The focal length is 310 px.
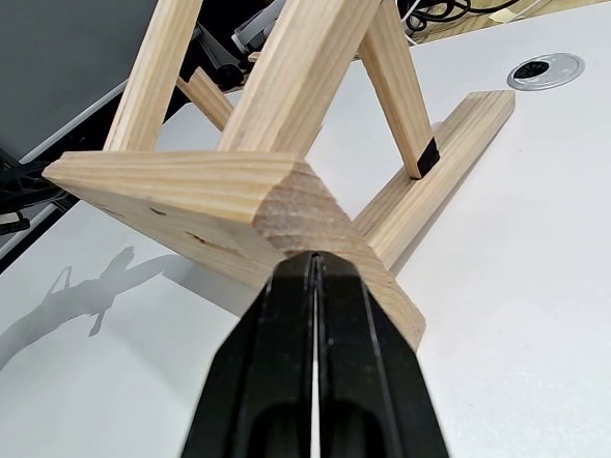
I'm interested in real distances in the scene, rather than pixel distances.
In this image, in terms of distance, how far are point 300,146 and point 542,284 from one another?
14.5 centimetres

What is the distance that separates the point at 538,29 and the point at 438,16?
15.0 cm

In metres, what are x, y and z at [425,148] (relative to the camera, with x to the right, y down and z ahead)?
(0.077, -0.051, 0.200)

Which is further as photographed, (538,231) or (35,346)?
(35,346)

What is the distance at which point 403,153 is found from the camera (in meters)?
0.20

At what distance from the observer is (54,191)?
0.850 feet

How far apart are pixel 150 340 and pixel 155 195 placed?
197 mm

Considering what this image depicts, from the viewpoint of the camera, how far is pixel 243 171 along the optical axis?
103 mm

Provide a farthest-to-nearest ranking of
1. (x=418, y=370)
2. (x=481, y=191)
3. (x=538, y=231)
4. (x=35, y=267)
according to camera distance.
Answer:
(x=35, y=267) > (x=481, y=191) > (x=538, y=231) > (x=418, y=370)

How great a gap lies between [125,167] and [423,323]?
0.577 ft

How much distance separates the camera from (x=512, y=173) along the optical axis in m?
0.22

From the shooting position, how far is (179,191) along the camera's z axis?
0.12m

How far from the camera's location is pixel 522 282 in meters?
0.17

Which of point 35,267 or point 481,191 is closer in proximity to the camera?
point 481,191

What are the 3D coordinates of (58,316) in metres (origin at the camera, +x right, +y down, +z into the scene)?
(-0.288, 0.103, 0.374)

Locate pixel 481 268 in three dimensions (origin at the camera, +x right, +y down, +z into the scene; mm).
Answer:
(104, 24, 182)

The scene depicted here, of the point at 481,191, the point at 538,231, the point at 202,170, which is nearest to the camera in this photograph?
the point at 202,170

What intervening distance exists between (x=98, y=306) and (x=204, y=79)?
26.7 centimetres

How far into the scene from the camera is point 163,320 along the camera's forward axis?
11.19 inches

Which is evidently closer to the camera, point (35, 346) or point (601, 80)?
point (601, 80)

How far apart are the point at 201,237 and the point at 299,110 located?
0.07m

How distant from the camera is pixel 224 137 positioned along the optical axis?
0.445 feet

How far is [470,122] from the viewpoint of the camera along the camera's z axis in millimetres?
238
